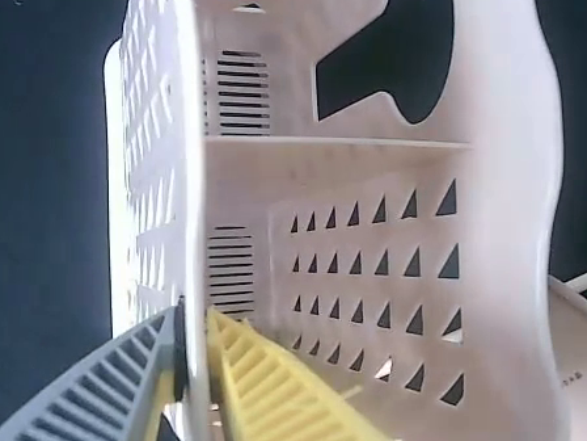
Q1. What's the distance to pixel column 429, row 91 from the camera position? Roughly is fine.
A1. 28 cm

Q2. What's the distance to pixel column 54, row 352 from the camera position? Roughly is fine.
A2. 32 cm

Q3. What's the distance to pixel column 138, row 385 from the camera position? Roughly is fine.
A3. 8 cm

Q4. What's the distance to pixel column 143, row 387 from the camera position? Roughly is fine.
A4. 7 cm

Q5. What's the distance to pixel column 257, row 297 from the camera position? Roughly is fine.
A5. 21 cm

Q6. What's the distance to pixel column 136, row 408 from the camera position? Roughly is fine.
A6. 7 cm

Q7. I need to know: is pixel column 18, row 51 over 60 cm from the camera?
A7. No

